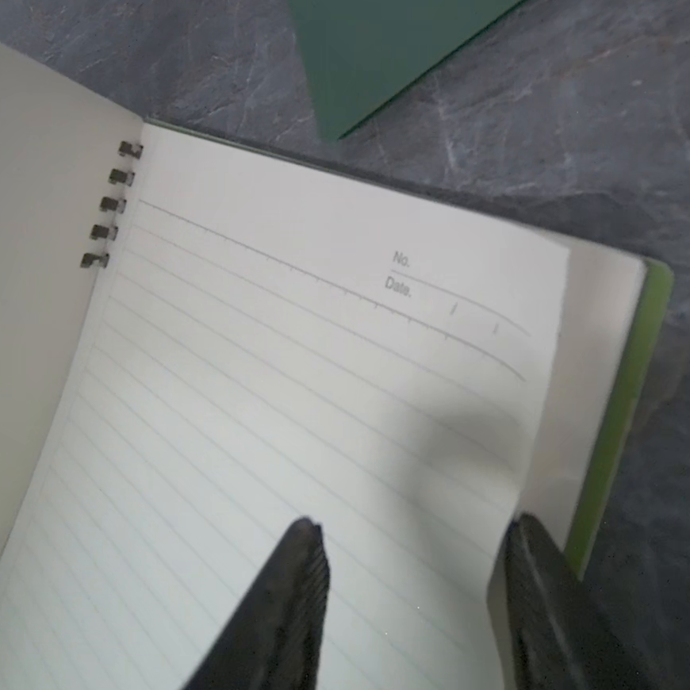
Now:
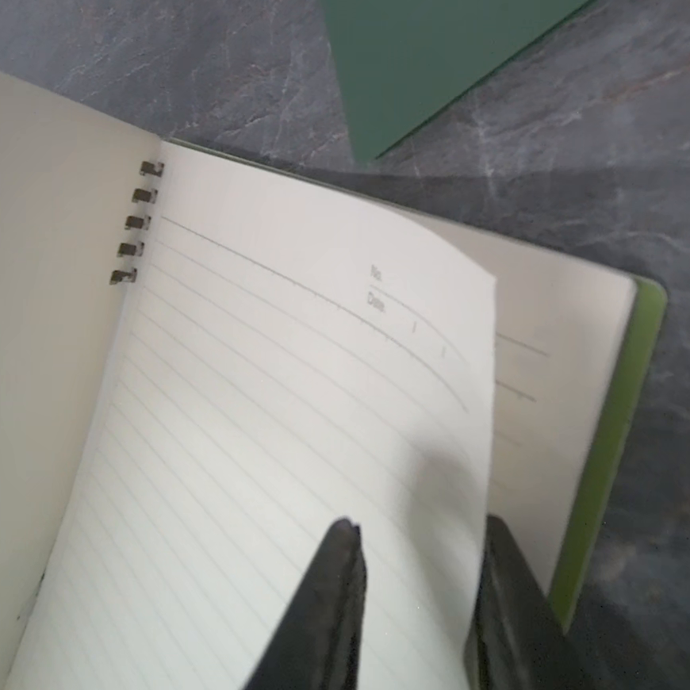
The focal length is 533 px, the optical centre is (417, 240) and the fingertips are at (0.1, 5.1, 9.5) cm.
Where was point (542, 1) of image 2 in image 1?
out of view
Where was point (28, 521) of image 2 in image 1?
out of view
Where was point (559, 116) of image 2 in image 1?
[512, 93]
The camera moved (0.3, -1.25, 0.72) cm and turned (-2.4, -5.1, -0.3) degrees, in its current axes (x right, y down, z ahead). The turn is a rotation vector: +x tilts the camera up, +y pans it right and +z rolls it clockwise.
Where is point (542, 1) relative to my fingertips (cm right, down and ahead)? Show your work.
Same point in image 1: out of view, so can't triangulate
Depth ≈ 12.0 cm
Right of the camera ≈ 2.8 cm
Down from the camera ≈ -5.0 cm
Offset = (right, down, depth) − fingertips = (2.8, -5.0, 12.0) − (0.1, 5.1, 9.5) = (2.7, -10.1, 2.5) cm
Between the fingers? no
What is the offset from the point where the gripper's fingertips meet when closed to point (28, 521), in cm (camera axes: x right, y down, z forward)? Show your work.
Same point in image 1: out of view, so can't triangulate
Depth ≈ 18.5 cm
Right of the camera ≈ -13.5 cm
Down from the camera ≈ 9.1 cm
Offset = (right, down, depth) − fingertips = (-13.5, 9.1, 18.5) − (0.1, 5.1, 9.5) = (-13.6, 4.0, 9.0) cm
Between the fingers? no
